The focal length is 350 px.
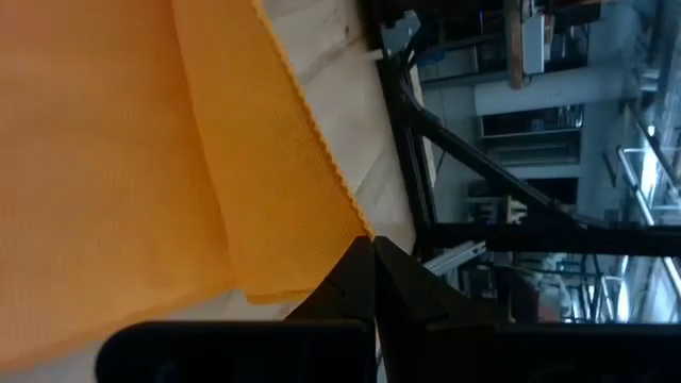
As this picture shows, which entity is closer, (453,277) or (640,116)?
(453,277)

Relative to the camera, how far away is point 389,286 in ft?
0.252

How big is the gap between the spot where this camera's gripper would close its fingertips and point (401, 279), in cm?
3.6

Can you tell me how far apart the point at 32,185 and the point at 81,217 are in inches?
0.80

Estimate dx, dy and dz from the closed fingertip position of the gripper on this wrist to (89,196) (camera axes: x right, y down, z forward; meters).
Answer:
(-0.117, -0.019, 0.034)

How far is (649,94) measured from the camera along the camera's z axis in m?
3.211

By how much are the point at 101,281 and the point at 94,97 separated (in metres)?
0.079

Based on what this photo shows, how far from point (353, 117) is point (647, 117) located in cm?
412.1

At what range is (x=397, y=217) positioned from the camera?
1.621ft

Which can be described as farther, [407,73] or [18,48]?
[407,73]

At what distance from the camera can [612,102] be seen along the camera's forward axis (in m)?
3.330

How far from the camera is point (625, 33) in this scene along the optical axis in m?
3.180

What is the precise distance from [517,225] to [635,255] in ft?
0.494

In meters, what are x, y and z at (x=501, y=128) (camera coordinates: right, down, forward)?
(1.754, -0.742, 3.800)

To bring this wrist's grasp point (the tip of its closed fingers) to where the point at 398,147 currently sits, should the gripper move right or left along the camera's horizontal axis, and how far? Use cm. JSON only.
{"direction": "right", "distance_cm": 6.9}

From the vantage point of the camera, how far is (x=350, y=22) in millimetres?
366

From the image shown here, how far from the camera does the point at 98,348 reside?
14.6 centimetres

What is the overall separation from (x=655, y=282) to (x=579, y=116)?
1.715 m

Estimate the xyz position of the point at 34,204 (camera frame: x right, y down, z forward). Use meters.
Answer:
(-0.115, 0.004, 0.127)

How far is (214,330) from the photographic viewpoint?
0.111ft

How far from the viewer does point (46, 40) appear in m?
0.130

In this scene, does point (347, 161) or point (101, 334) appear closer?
point (101, 334)

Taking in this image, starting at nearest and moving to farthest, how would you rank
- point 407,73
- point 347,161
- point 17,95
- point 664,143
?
point 17,95 → point 347,161 → point 407,73 → point 664,143

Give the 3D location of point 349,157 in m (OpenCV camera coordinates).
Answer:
(0.007, -0.039, 0.363)

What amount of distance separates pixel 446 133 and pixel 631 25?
3.977 meters

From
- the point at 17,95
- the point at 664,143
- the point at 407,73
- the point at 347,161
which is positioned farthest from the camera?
the point at 664,143

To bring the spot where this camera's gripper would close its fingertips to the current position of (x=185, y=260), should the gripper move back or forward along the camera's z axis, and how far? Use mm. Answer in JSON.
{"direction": "forward", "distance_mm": 73}
